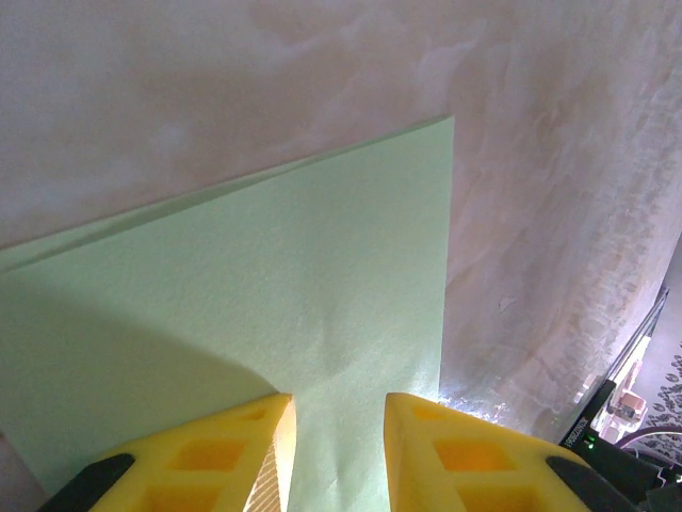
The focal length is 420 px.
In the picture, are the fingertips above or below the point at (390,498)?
above

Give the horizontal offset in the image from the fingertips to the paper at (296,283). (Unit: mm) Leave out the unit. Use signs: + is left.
+8

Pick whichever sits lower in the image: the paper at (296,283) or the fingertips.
the fingertips

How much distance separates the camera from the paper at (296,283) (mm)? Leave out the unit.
82

